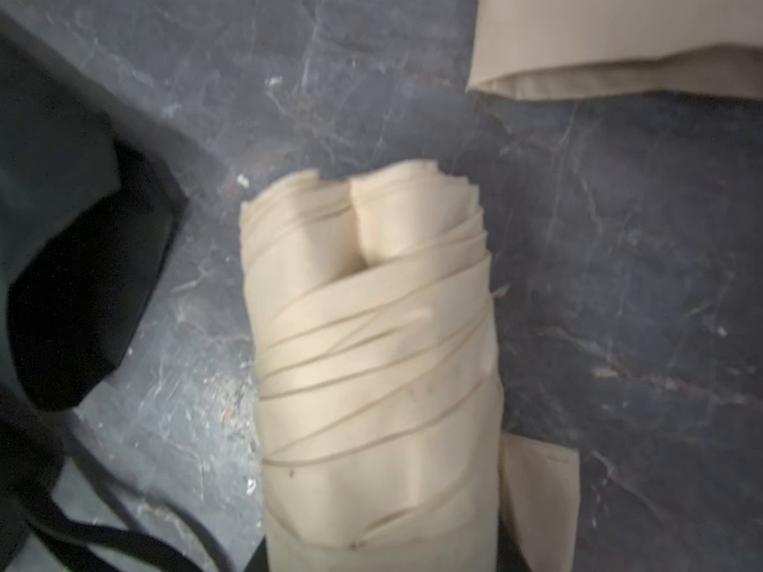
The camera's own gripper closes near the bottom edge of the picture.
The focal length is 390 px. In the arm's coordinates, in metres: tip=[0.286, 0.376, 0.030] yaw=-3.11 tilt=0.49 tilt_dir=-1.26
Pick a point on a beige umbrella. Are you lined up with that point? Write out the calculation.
Beige umbrella: at (372, 356)
Where the gripper would land: (387, 505)
Gap right in the image ≈ 0.003 m
Gap up in the image ≈ 0.044 m
Image right, in the arm's axes = (cos(yaw), sin(yaw)) = (cos(-3.11), sin(-3.11)) = (-1.000, -0.032)
Image up, in the arm's axes = (-sin(yaw), cos(yaw)) = (0.032, -1.000)
Move = gap right · image right + gap up · image up = 0.003 · (-1.000, -0.032) + 0.044 · (0.032, -1.000) = (-0.002, -0.044) m
Goal = tip + move = (0.286, 0.376) + (-0.002, -0.044) = (0.284, 0.332) m
Distance to move = √((-0.002)² + (-0.044)²) = 0.044 m
Lined up (within 0.02 m)? 0.044 ≥ 0.02, so no
